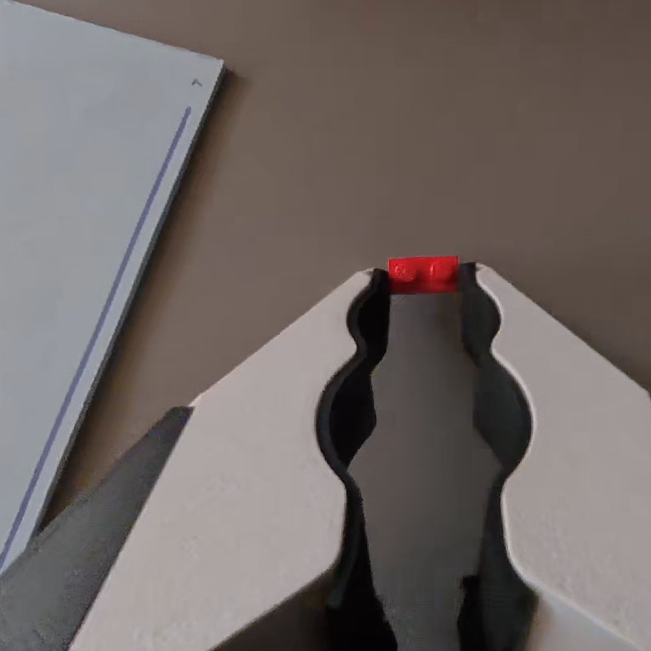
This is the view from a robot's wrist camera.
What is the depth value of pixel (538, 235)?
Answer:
6.3 in
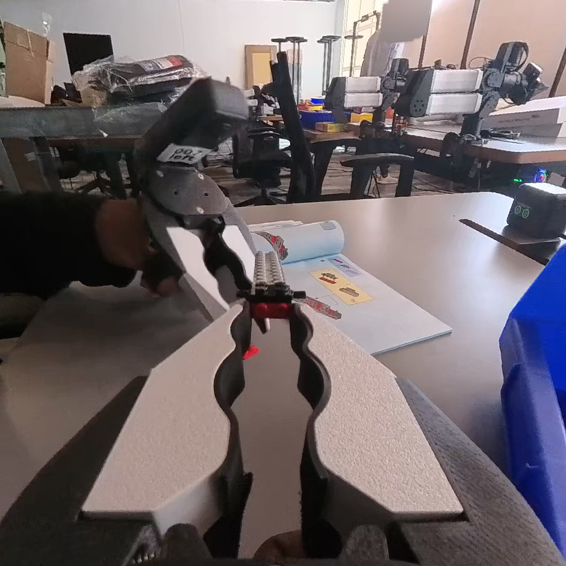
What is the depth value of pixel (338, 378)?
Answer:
3.7 in
